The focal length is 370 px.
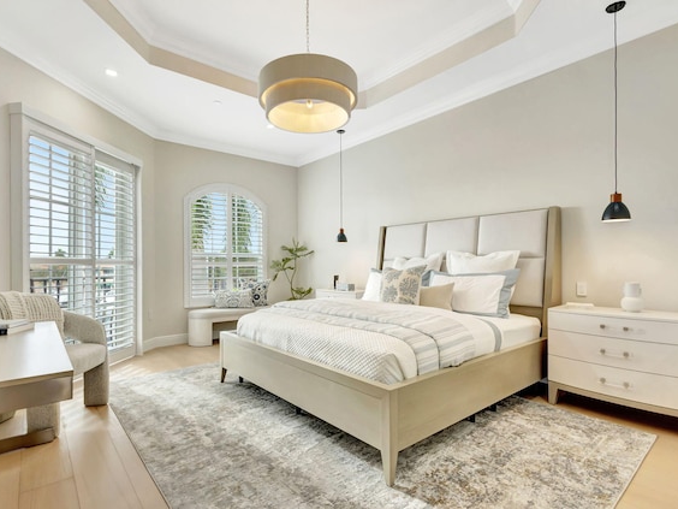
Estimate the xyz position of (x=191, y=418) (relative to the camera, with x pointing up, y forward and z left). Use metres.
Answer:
(-1.15, 2.57, 1.04)

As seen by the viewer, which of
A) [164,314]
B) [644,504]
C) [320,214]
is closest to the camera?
[644,504]

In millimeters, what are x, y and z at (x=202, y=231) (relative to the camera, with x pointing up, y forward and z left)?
(323, 5177, 1941)

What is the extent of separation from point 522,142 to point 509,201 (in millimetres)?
545

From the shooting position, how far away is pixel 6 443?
6.88ft

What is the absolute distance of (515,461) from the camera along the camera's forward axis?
204cm

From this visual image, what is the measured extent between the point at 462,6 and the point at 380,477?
10.8ft

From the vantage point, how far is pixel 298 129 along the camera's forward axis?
250 cm

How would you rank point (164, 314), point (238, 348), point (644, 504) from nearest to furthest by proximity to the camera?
point (644, 504) < point (238, 348) < point (164, 314)

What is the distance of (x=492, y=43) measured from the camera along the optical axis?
9.99ft

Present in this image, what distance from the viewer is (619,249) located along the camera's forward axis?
2.92 m

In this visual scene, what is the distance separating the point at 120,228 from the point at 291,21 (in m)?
2.94

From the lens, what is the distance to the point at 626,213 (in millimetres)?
2629

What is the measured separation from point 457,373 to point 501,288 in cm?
117

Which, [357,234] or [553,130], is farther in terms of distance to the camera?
[357,234]

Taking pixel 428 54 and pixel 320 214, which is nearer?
pixel 428 54

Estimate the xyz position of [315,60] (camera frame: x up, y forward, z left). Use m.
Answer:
(1.05, 1.99, 0.13)

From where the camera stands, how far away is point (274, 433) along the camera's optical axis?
7.71ft

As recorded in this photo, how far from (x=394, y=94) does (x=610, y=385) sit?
3091 mm

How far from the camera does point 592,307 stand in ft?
9.56

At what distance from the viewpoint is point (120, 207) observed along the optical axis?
421 centimetres

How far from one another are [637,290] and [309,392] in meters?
2.35
